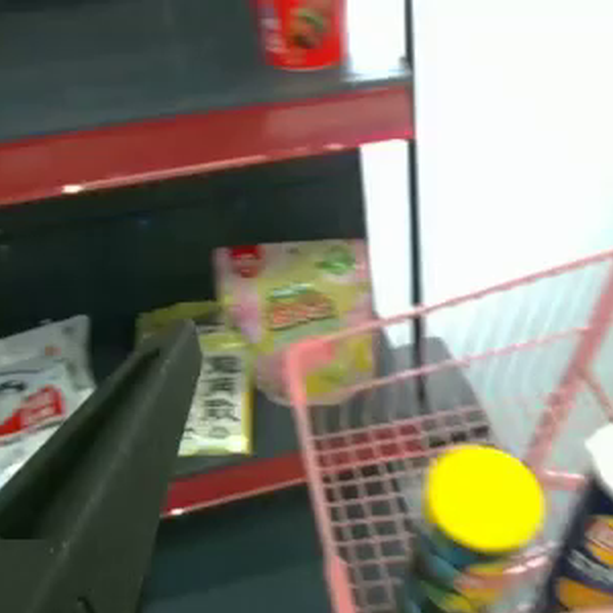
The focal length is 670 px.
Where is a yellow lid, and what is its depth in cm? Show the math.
Pixel: (483, 499)
Endpoints: (426, 499), (544, 499)
Size in the image = 544 - 426 = 118 px
Real size ≈ 7.0 cm
Distance from the camera = focal length * real size / size in the image = 670 * 7.0 / 118 = 39.7 cm
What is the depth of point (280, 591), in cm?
105.2
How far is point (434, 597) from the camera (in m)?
0.42
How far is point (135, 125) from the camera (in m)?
0.47
